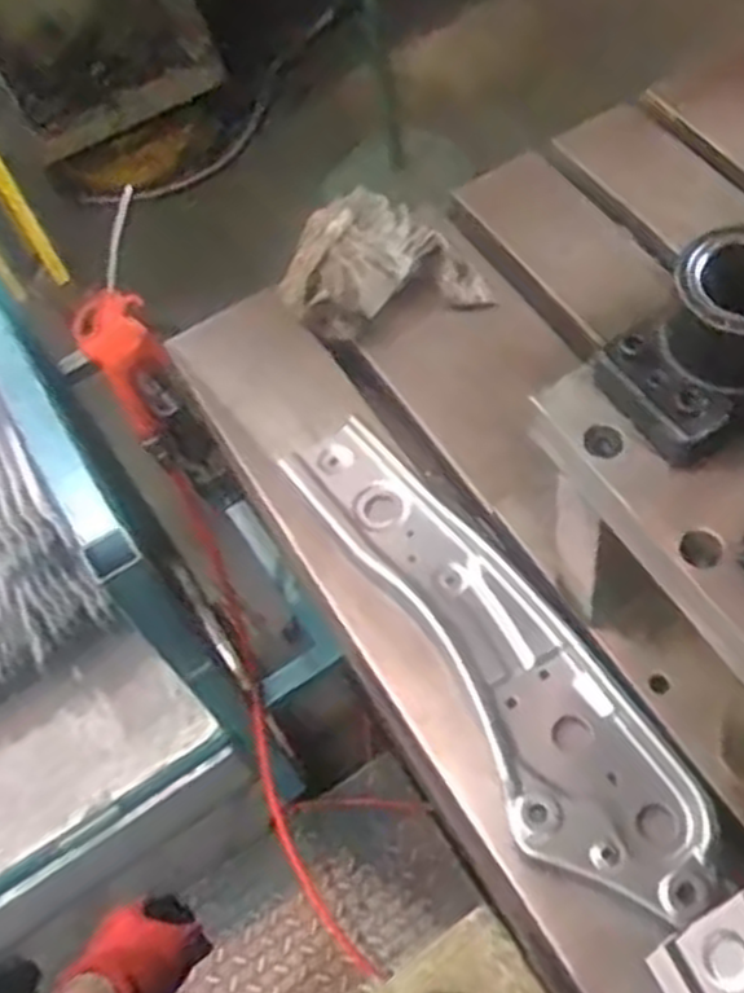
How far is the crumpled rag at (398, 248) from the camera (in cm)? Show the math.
Opposite edges: (279, 293), (492, 293)
True span ≈ 18.9 cm
Span in pixels = 492 - 279 = 213 px
Focal length ≈ 980 px
Distance from the camera = focal length × true span / span in pixels = 980 × 18.9 / 213 = 87.0 cm
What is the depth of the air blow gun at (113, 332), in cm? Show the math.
Opposite edges: (116, 209), (160, 444)
True span ≈ 21.4 cm
Span in pixels = √((160 - 116)² + (444 - 209)²) = 239 px
Distance from the camera = focal length × true span / span in pixels = 980 × 21.4 / 239 = 87.7 cm
